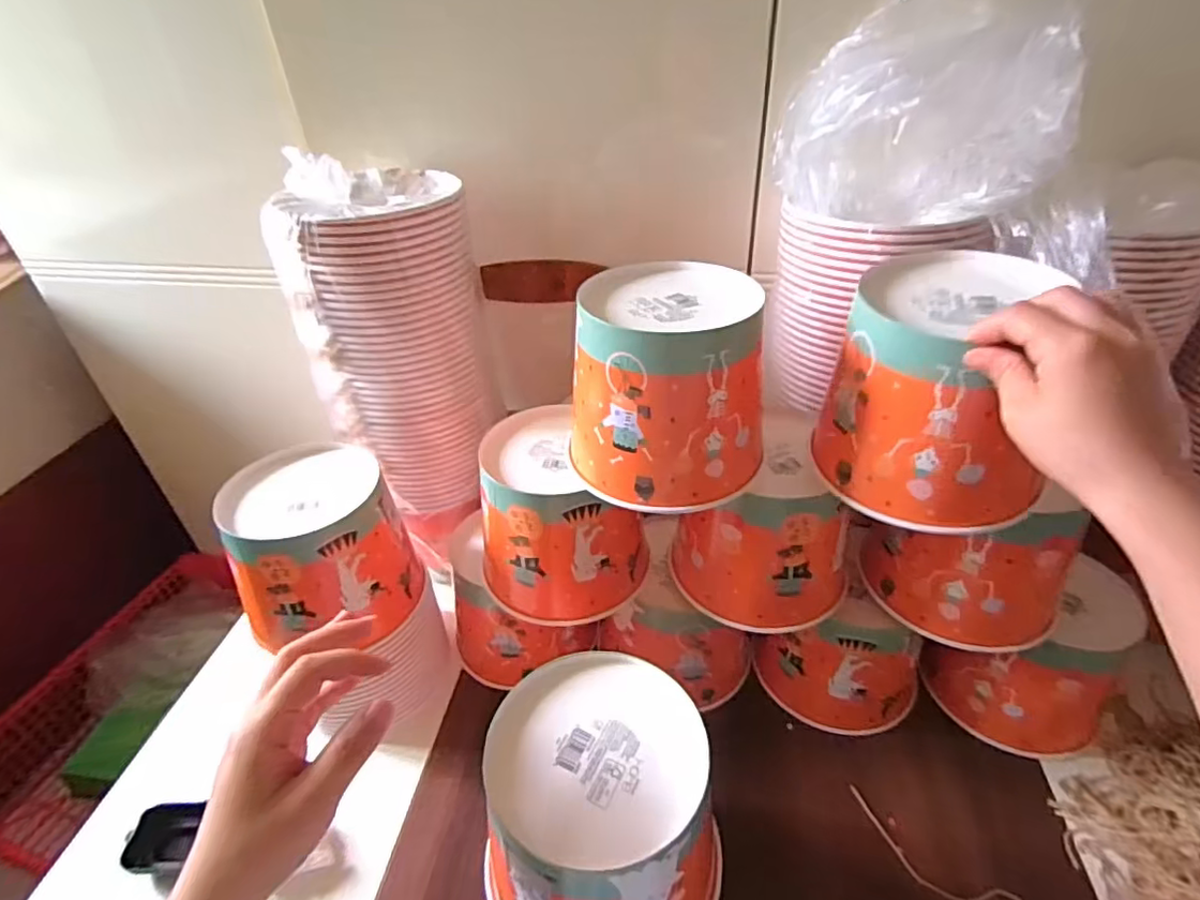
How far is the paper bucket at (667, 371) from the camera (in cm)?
46.2
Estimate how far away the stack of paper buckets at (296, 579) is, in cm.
58.3
